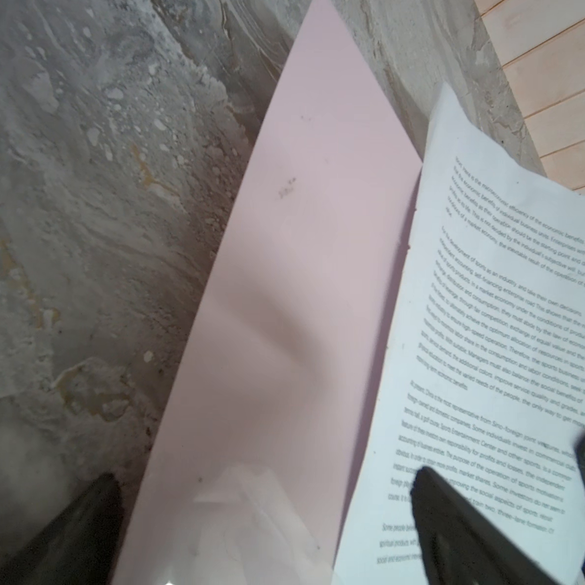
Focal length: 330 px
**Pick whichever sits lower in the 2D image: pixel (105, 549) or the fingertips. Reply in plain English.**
Pixel (105, 549) is lower in the 2D image.

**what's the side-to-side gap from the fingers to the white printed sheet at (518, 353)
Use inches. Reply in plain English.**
The sideways correction needed to align the end effector with the white printed sheet at (518, 353) is 6.1 in to the right.

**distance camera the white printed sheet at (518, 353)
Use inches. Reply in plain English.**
The camera is separated from the white printed sheet at (518, 353) by 7.8 in.

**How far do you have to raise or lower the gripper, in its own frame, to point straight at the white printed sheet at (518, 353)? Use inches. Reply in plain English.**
The up/down move of the end effector in its own frame that lines it up with the white printed sheet at (518, 353) is 1.1 in down.

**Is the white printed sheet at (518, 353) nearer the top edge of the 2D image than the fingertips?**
Yes.

